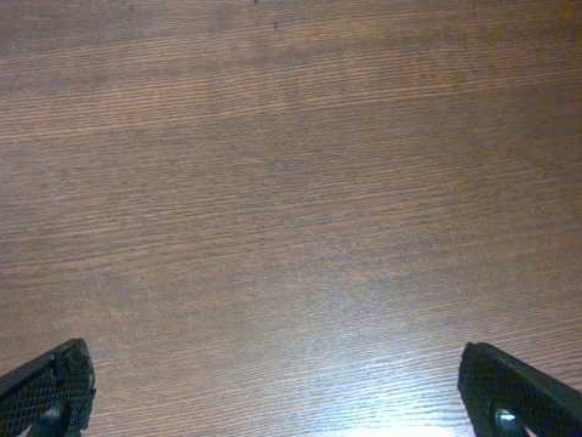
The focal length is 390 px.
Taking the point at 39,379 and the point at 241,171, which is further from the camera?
the point at 241,171

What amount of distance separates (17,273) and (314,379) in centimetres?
23.0

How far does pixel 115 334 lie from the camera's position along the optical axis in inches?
11.05

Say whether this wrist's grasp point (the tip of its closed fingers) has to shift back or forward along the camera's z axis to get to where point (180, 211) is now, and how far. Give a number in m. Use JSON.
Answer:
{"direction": "forward", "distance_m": 0.198}

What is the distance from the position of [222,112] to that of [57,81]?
122mm

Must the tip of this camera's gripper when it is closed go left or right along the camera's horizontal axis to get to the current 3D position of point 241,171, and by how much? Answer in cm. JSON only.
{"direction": "left", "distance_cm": 3.5}

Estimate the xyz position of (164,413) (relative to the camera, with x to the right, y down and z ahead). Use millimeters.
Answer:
(-93, 142, 284)

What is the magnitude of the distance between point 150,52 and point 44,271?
17.9 centimetres

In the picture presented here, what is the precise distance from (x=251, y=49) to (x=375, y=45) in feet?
0.337

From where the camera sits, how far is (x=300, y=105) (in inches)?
12.31

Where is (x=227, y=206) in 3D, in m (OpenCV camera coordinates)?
(-0.049, -0.009, 0.299)

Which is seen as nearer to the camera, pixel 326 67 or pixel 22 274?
pixel 22 274

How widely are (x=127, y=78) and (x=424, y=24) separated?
248mm

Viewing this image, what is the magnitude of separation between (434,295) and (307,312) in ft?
0.349

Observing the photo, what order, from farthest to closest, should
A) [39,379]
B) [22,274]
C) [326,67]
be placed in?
[326,67] → [22,274] → [39,379]

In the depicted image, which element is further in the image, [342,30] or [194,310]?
[342,30]

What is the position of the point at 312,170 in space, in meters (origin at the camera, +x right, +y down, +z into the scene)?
(0.017, -0.038, 0.311)

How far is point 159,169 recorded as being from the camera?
29.2cm

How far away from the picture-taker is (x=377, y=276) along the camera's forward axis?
1.037 feet

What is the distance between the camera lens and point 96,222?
11.11 inches

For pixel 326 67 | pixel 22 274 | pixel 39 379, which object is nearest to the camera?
pixel 39 379

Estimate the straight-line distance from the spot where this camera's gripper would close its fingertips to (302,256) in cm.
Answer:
21.2

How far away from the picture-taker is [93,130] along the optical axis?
0.936ft

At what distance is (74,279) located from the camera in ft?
0.912

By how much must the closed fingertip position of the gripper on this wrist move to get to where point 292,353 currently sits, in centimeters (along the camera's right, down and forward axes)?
(0.4, 6.9, 20.6)

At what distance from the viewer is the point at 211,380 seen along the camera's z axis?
0.290 metres

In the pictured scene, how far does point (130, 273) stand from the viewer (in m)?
0.285
